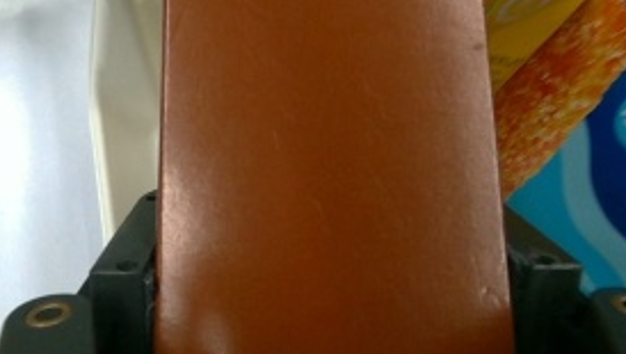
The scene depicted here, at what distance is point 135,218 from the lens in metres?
0.09

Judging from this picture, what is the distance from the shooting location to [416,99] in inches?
3.03

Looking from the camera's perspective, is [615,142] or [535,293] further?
[615,142]

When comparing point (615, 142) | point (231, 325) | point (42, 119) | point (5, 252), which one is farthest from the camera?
point (42, 119)

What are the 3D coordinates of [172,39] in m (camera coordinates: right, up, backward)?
(-0.022, 0.021, -0.075)

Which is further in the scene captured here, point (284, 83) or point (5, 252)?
point (5, 252)

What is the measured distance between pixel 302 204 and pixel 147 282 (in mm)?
25

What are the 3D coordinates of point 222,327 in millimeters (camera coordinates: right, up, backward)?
(-13, -21, -68)

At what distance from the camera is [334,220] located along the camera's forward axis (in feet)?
0.24

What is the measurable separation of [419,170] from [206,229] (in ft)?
0.11

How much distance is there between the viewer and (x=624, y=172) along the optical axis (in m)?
0.13

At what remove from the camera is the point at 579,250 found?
0.14m

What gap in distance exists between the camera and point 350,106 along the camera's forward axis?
75mm

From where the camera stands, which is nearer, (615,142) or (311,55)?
(311,55)

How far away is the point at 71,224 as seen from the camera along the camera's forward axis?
0.610 feet

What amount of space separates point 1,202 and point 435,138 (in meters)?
0.18

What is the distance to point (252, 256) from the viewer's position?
0.229 feet

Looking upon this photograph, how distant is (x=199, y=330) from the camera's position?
0.221 feet

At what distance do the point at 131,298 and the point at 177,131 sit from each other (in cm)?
2.5

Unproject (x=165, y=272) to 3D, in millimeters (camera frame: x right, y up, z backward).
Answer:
(-21, -14, -68)

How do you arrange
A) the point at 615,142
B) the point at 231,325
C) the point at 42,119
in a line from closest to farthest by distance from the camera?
the point at 231,325, the point at 615,142, the point at 42,119

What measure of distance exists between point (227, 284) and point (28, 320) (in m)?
0.03

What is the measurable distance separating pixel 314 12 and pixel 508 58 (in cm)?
10.0
